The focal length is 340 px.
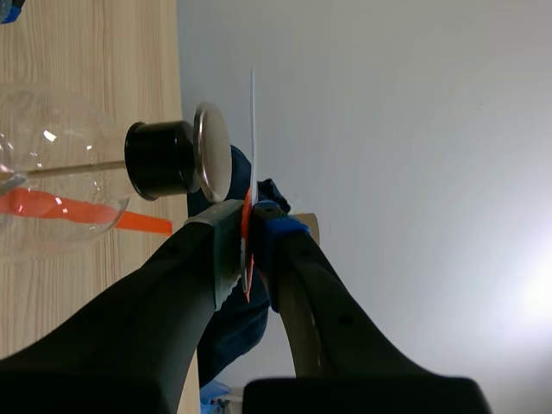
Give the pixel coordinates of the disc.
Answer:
(254,130)

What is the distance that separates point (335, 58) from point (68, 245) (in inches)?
32.22

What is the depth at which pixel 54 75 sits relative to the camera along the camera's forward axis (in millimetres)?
276

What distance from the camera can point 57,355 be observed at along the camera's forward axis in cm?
5.4

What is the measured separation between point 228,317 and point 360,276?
0.836m

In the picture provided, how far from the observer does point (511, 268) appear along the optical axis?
128.5 cm

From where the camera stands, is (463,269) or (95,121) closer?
(95,121)

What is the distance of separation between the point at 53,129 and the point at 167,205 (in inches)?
8.28

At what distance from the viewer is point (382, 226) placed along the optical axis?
117.2 centimetres

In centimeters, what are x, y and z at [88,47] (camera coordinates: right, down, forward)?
(-18.9, -15.6, 32.7)

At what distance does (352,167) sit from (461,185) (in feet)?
1.196

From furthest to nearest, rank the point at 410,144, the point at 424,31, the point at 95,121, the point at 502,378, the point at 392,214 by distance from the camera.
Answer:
the point at 502,378 > the point at 392,214 > the point at 410,144 > the point at 424,31 > the point at 95,121

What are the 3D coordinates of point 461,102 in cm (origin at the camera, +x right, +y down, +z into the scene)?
(51.0, -29.1, 94.3)

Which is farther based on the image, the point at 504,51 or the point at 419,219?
the point at 419,219

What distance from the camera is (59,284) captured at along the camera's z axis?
25.6cm

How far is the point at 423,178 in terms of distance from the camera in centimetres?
106.6

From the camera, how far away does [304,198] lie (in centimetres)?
111.3

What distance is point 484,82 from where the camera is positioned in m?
0.916
